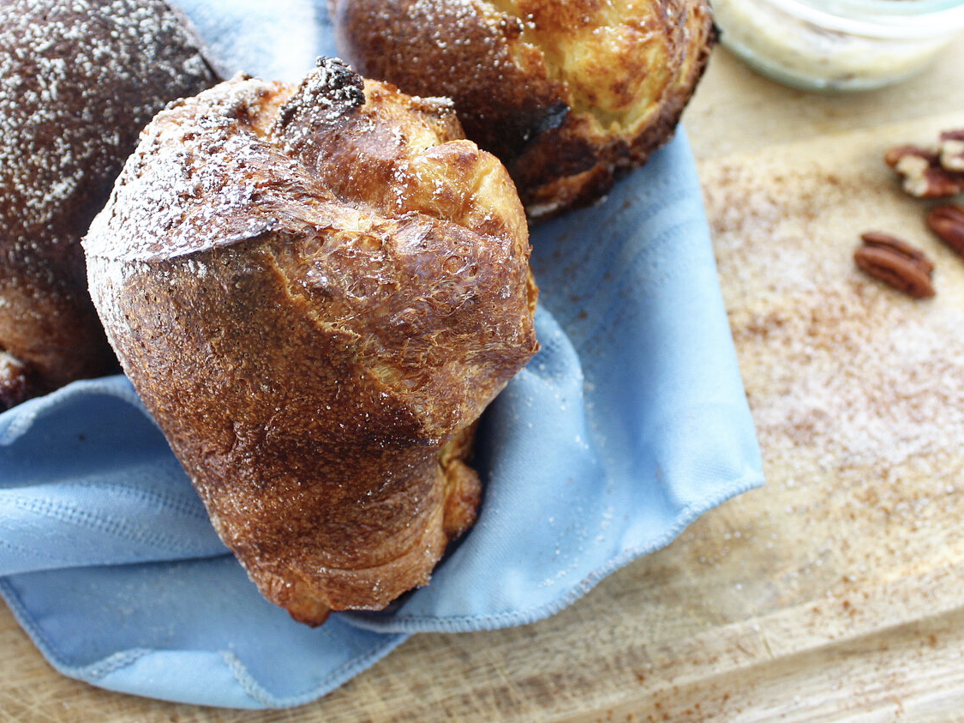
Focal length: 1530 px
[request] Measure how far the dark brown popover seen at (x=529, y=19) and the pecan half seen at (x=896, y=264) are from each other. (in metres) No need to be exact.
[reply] 0.15m
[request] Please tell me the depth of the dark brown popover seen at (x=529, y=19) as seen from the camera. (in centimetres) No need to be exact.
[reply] 40cm
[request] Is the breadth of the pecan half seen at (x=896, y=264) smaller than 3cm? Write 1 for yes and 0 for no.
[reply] 1
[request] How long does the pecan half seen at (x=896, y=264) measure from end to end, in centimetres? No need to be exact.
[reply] 3cm
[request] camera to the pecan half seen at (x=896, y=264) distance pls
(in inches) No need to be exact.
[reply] 19in
